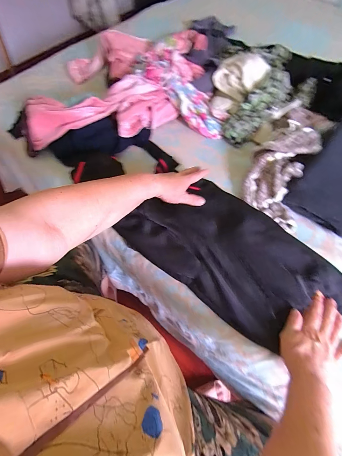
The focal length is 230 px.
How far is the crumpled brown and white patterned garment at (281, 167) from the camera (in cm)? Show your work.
Endpoints: (306, 109), (268, 216)
Actual size ≈ 29.4 cm
Apparent size = √((306 − 268)² + (216 − 109)²) = 114 px
Distance from the camera = focal length × actual size ÷ apparent size = 230 × 29.4 ÷ 114 = 59.3 cm
